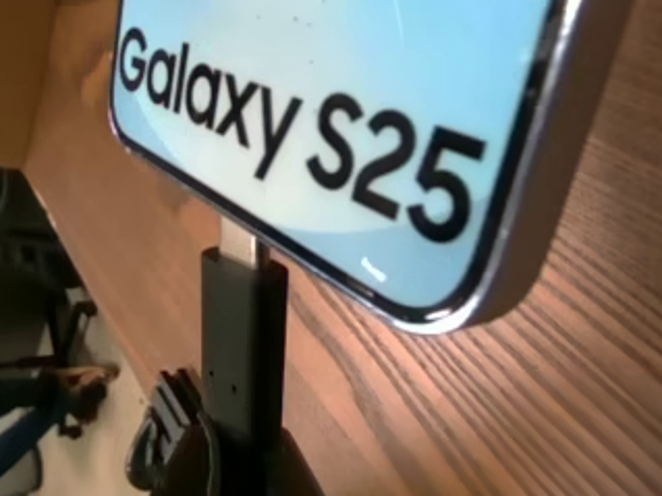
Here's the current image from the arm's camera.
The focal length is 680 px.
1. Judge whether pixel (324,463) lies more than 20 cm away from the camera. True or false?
True
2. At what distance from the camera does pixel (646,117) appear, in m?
Approximately 0.24 m
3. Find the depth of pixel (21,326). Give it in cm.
Approximately 249 cm
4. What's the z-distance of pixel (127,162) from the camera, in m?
Approximately 0.54 m
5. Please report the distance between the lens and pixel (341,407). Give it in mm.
Approximately 357 mm
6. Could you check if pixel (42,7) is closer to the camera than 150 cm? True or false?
True
